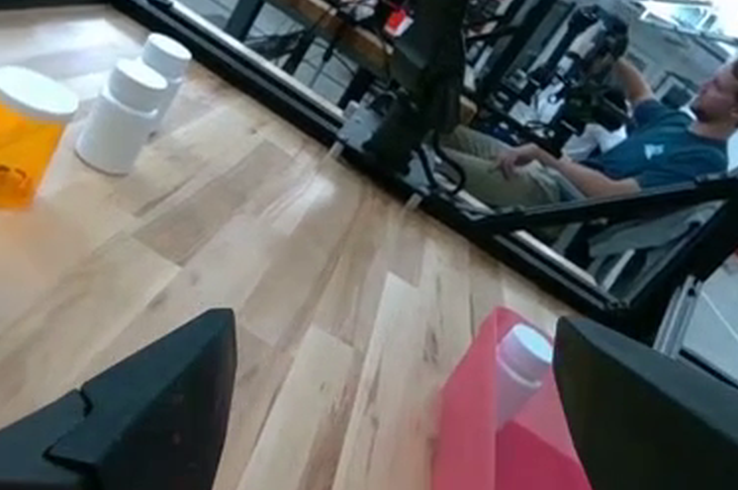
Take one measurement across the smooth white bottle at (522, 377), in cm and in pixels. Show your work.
Actual span ~ 5.9 cm
Opposite edges: (519, 411), (527, 327)
Span in the image = sqrt((527 - 519)**2 + (411 - 327)**2) = 84 px
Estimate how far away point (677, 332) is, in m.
0.693
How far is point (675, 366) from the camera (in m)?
0.085
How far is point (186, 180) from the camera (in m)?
0.494
